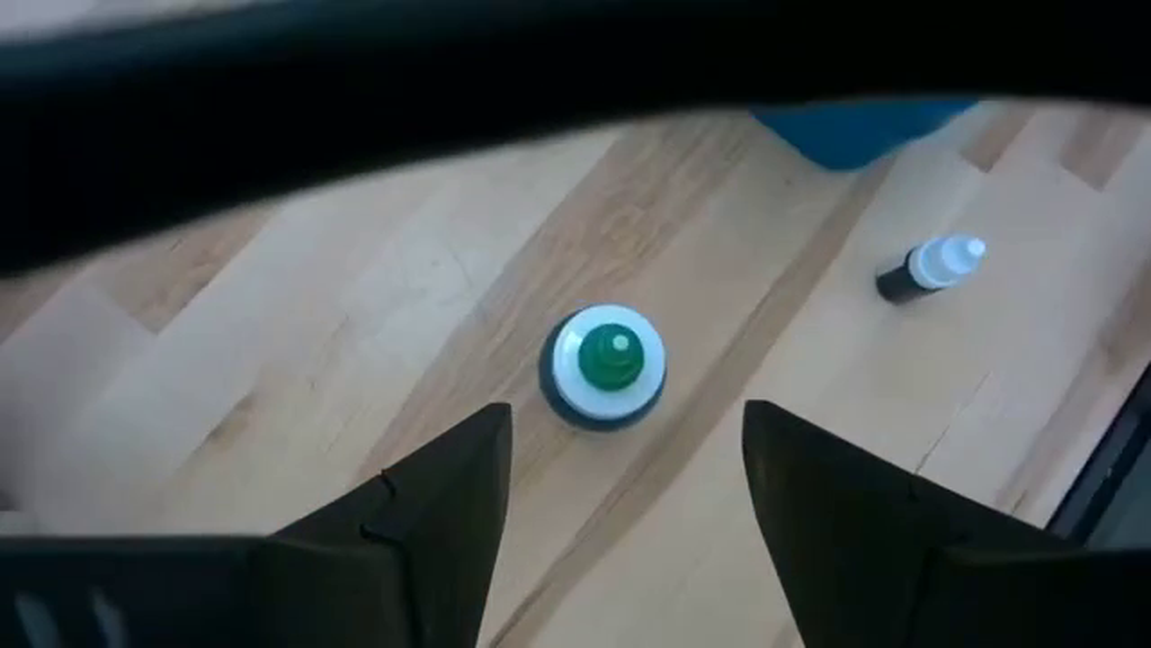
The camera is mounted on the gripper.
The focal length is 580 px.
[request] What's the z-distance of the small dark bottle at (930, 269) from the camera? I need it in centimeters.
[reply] 21.1
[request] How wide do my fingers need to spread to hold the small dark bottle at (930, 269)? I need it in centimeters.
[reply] 1.8
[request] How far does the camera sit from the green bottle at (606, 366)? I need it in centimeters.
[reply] 13.6
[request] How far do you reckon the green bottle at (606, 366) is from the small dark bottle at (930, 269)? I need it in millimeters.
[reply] 146
